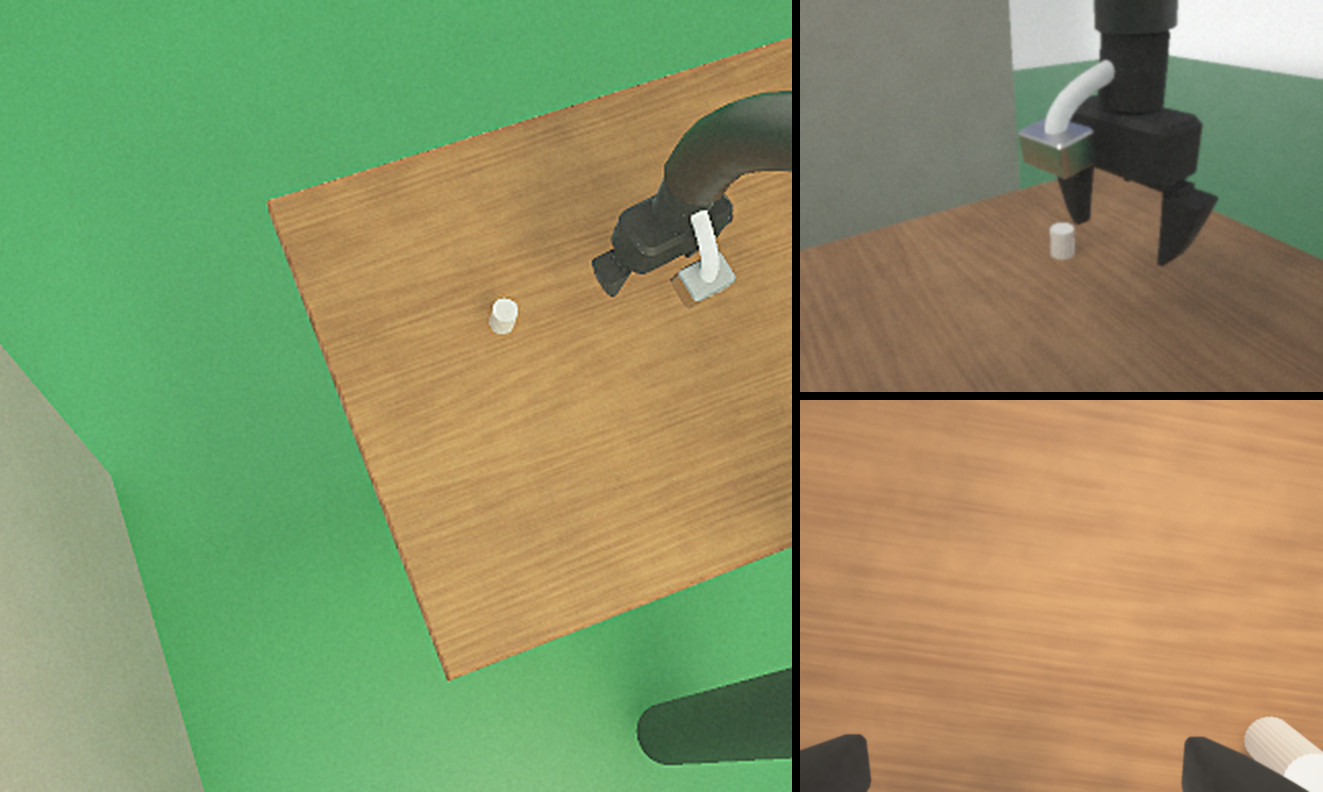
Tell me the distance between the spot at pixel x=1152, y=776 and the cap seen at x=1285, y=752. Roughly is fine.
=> ~3 inches
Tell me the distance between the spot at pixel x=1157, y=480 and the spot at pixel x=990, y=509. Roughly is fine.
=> ~3 inches
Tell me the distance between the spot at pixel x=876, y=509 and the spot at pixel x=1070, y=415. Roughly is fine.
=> ~4 inches
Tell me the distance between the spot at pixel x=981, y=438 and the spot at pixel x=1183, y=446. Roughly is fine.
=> ~4 inches
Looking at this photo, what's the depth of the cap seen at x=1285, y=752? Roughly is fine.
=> ~6 inches
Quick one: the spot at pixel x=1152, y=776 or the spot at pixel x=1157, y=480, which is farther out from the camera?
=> The spot at pixel x=1152, y=776
